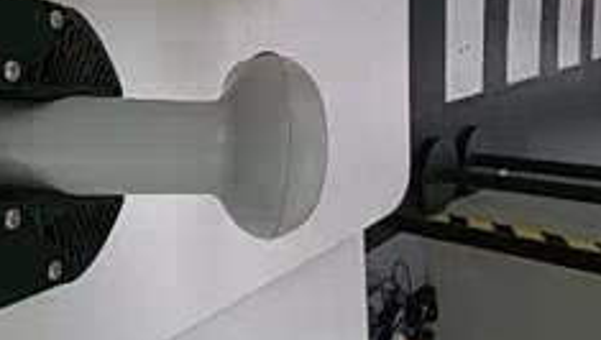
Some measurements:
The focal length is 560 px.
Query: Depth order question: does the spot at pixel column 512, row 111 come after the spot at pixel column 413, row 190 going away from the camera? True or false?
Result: true
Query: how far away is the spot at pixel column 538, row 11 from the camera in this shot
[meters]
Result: about 3.13 m
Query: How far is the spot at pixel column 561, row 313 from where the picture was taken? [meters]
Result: about 2.06 m
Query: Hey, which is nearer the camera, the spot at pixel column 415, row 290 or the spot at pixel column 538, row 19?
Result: the spot at pixel column 415, row 290
